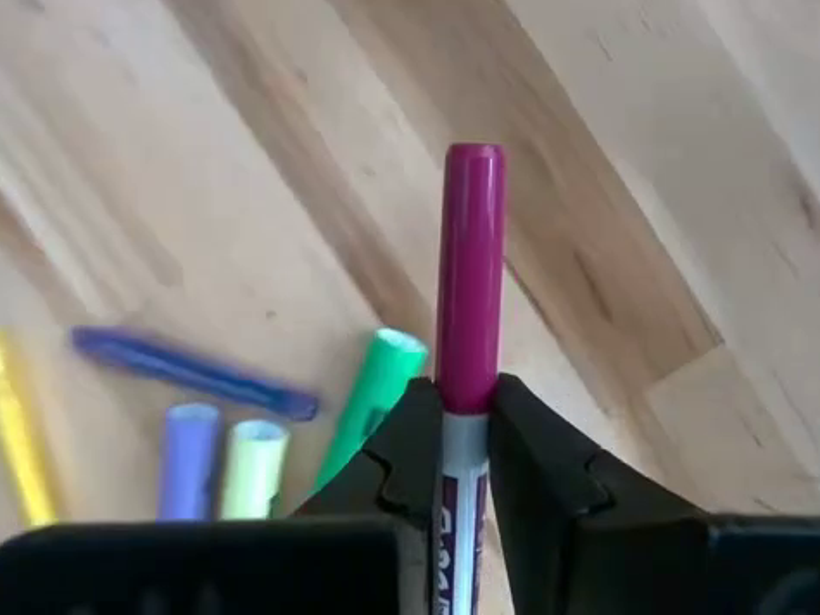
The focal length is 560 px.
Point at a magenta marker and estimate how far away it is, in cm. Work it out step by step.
Pixel: (470, 266)
Endpoints: (435, 378), (493, 380)
Apparent span = sqrt((493 - 435)^2 + (380 - 378)^2) = 58 px
True span ≈ 1.0 cm
Depth = focal length * true span / apparent span = 560 * 1.0 / 58 = 9.7 cm
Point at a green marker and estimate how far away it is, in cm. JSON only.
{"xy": [394, 355], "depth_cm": 17.5}
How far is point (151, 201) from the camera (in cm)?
19.1
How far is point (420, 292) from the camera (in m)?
0.18
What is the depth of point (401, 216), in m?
0.18
